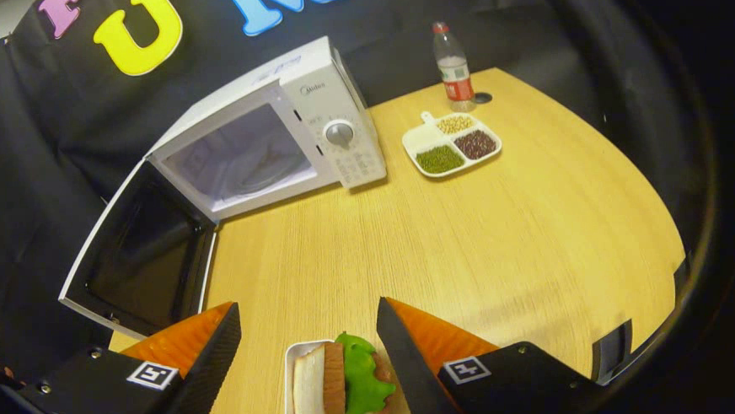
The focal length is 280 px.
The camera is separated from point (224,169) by 0.489 metres.
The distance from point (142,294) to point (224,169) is 0.326 metres.
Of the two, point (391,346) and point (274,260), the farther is point (274,260).
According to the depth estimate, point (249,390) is 0.256 metres from the camera.
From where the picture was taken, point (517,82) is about 0.589 metres away.
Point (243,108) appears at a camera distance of 0.345 metres.
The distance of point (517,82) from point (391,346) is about 0.767 metres.
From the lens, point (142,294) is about 0.269 metres away.
